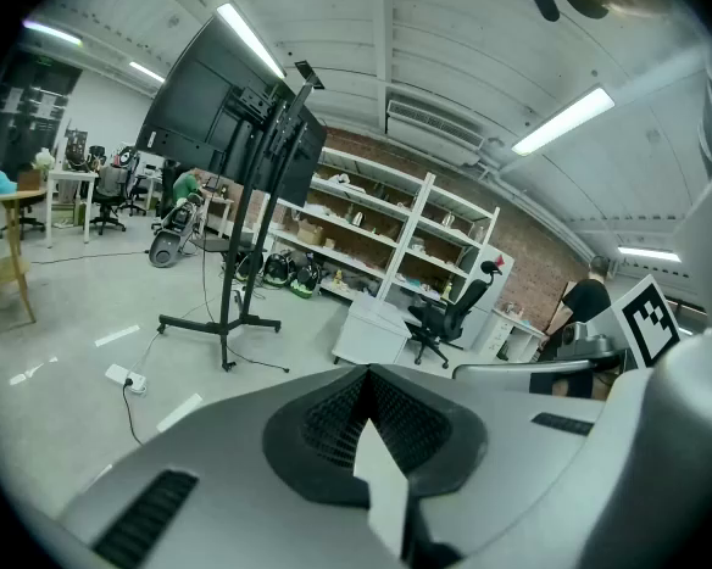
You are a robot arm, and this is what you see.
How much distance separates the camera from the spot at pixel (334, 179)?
Roughly 2.28m
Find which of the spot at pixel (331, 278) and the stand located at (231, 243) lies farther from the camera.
The spot at pixel (331, 278)
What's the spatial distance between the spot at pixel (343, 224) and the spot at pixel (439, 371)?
Roughly 2.10m
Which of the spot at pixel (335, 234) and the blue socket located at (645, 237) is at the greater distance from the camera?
Can't see any blue socket
